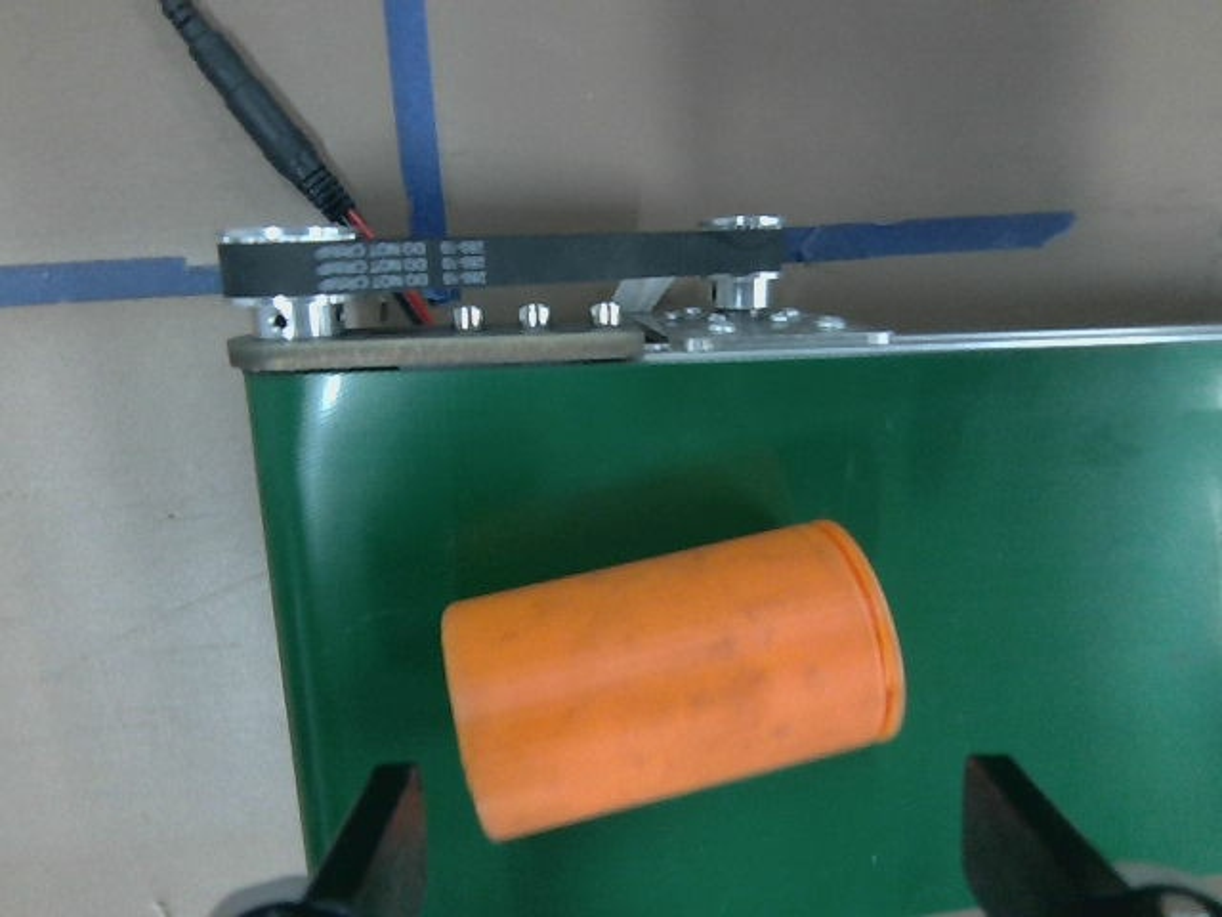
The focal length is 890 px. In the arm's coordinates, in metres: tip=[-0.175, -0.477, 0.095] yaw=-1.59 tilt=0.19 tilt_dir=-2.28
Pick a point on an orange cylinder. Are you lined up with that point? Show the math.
Orange cylinder: at (671, 681)
Going straight down, the gripper lands at: (682, 772)
Gap right in the picture ≈ -0.001 m
Gap up in the picture ≈ 0.017 m
Picture right, in the arm's axes = (cos(yaw), sin(yaw)) = (cos(-1.59), sin(-1.59)) = (-0.019, -1.000)
Picture up, in the arm's axes = (-sin(yaw), cos(yaw)) = (1.000, -0.019)
Move = gap right · picture right + gap up · picture up = -0.001 · (-0.019, -1.000) + 0.017 · (1.000, -0.019) = (0.017, 0.001) m
New position = tip + move = (-0.175, -0.477) + (0.017, 0.001) = (-0.158, -0.476) m
Length of the move = √(0.017² + 0.001²) = 0.017 m
Lined up (within 0.02 m)? 0.017 < 0.02, so yes
